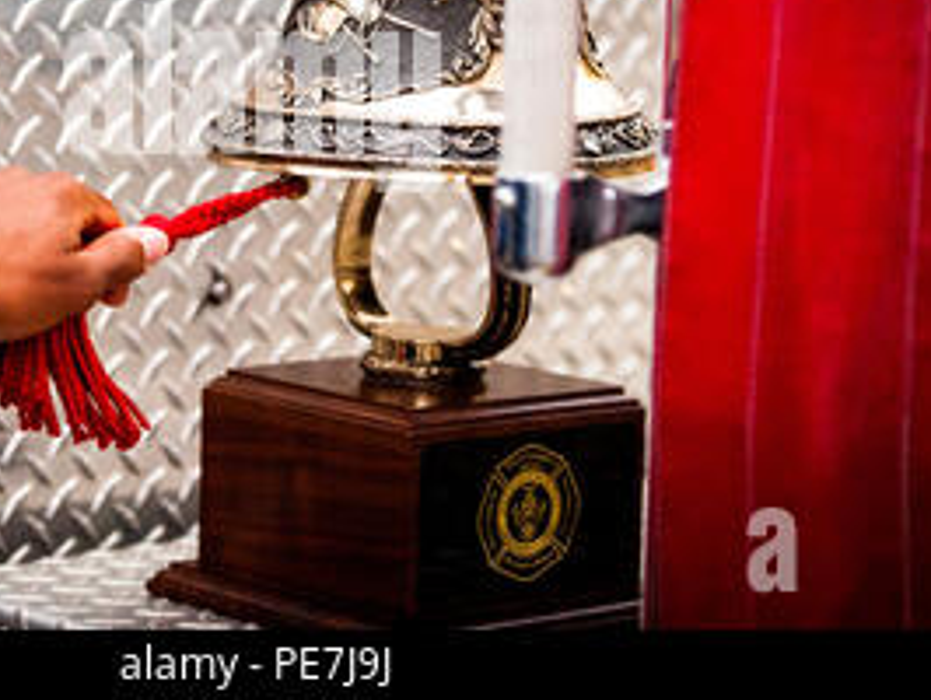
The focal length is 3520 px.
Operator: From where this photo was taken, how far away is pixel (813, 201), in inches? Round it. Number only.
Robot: 46
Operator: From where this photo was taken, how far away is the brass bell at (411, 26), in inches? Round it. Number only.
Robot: 62
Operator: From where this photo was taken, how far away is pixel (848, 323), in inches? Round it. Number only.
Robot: 46
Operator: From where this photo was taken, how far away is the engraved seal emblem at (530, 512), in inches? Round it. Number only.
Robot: 63
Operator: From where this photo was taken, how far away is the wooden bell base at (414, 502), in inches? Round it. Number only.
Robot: 62
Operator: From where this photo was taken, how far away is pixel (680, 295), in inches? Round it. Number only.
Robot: 47
